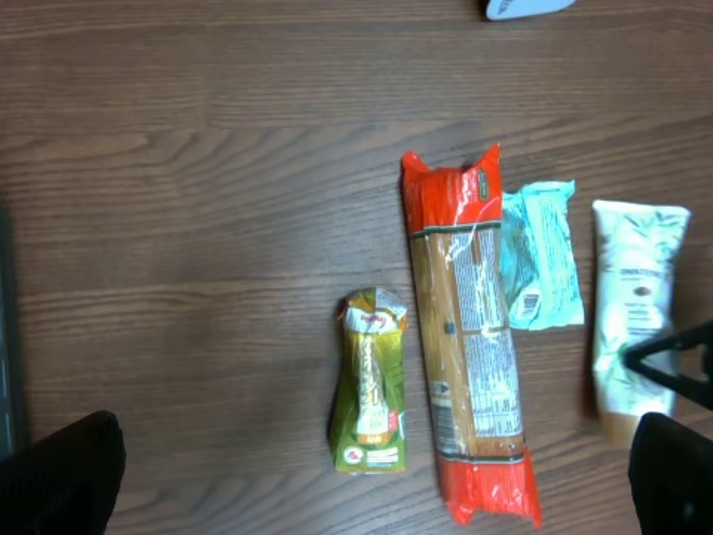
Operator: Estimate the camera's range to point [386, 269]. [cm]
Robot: 41.2 centimeters
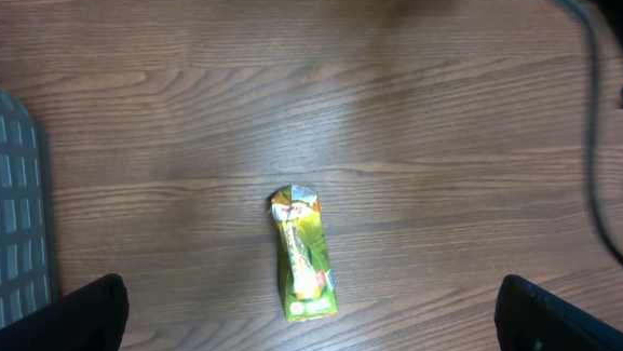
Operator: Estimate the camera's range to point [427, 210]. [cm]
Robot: 43.0 centimeters
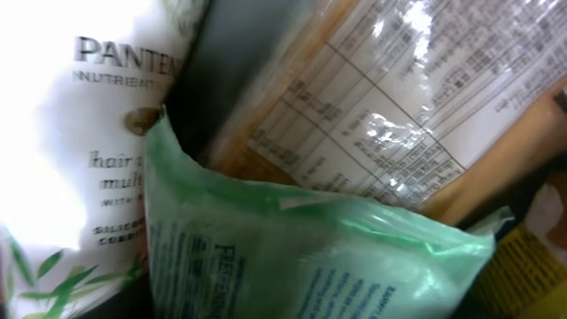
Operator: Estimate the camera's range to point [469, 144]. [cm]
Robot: 6.6 centimeters
